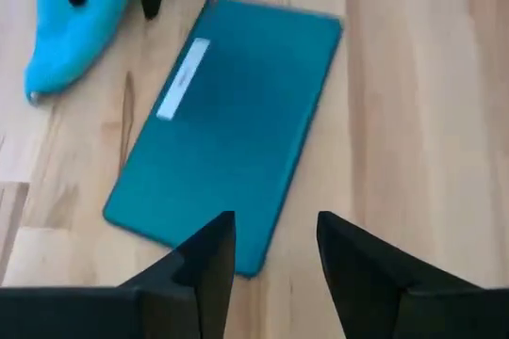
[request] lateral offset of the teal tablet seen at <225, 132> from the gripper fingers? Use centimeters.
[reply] 2.8cm left
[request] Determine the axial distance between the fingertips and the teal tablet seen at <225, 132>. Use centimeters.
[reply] 10.7cm
